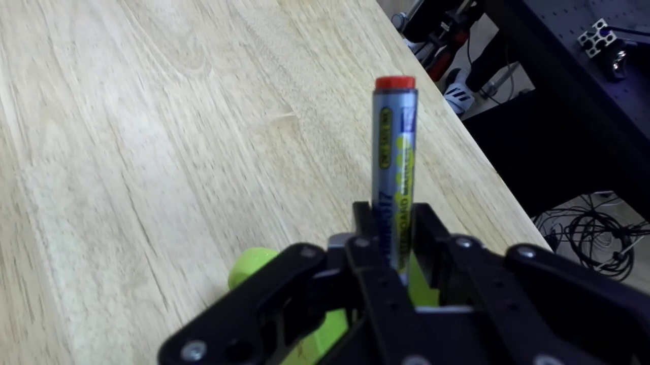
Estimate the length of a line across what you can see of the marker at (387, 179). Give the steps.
Real span ≈ 1.7 cm
Opposite edges: (372, 179), (413, 181)
Apparent span = √((413 - 372)² + (181 - 179)²) = 41 px
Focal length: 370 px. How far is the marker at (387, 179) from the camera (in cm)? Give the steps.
Depth = focal length · real span / apparent span = 370 · 1.7 / 41 = 15.3 cm
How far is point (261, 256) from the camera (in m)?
0.201
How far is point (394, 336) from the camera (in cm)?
7.7
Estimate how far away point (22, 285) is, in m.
0.209
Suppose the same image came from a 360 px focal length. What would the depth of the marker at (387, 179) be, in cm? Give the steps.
Depth = focal length · real span / apparent span = 360 · 1.7 / 41 = 14.9 cm
